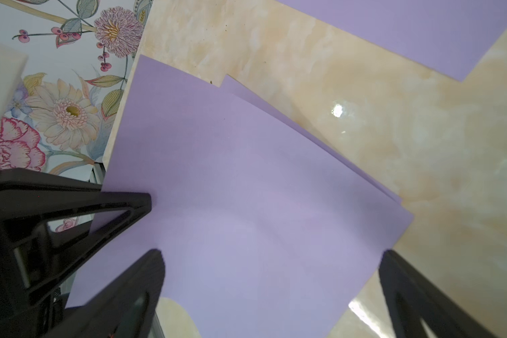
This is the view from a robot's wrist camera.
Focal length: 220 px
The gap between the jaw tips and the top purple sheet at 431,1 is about 16.1 centimetres.
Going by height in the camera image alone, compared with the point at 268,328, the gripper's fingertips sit higher.
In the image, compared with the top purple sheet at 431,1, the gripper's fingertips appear lower.
